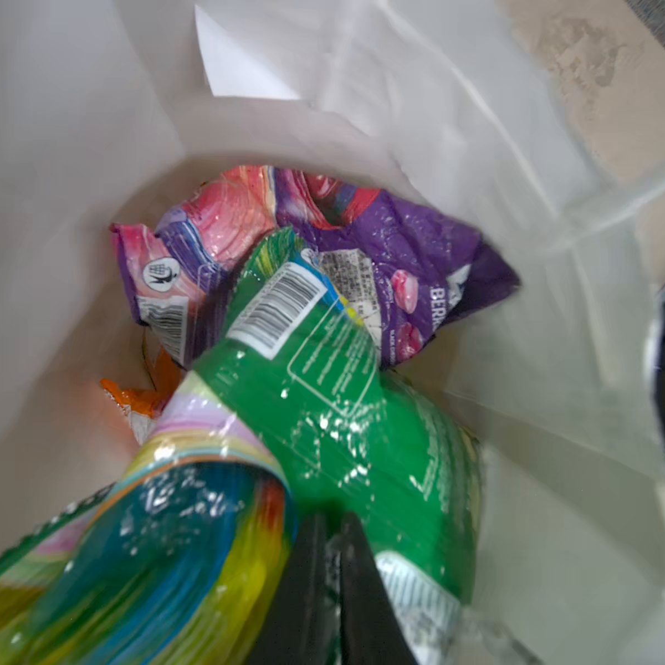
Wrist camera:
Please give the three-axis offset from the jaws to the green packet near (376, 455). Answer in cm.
Right by 1cm, up by 1cm, forward by 2cm.
